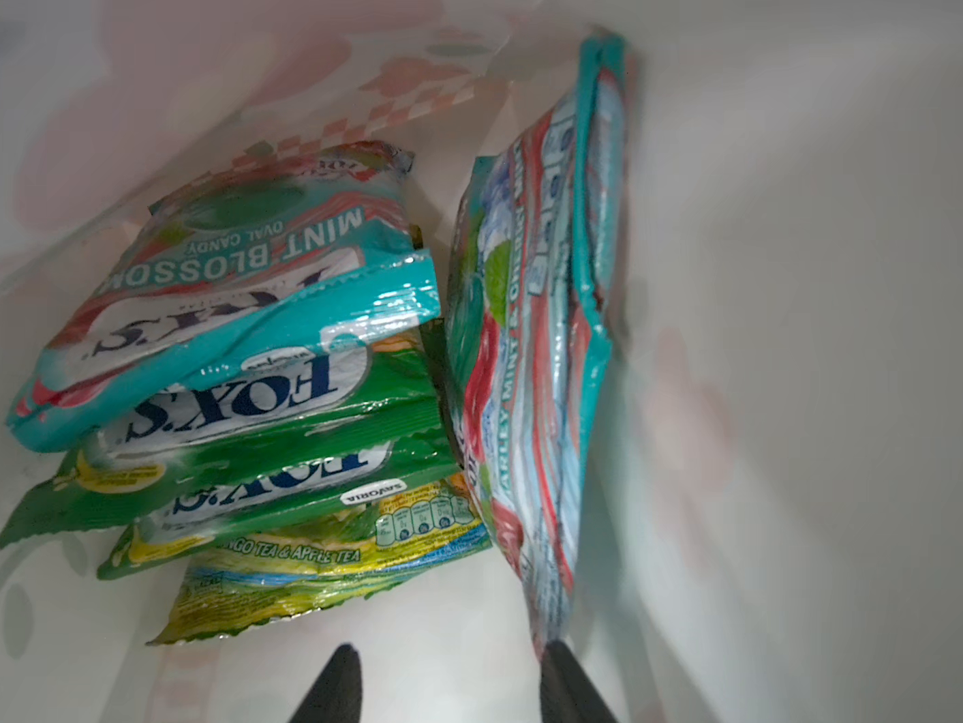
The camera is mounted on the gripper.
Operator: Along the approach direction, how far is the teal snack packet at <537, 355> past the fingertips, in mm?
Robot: 41 millimeters.
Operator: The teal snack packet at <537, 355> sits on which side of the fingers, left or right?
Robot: It's right for the teal snack packet at <537, 355>.
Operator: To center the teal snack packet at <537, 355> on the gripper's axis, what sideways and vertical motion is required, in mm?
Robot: Move the gripper 22 millimeters to the right and 48 millimeters up.
